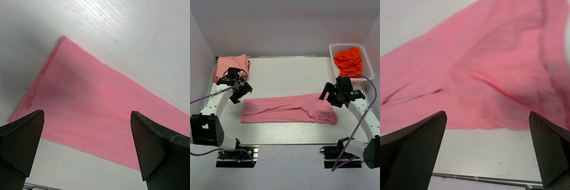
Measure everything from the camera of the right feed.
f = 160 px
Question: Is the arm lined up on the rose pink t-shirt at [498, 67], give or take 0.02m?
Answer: no

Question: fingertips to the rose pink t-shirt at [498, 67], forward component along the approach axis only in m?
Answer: 0.118m

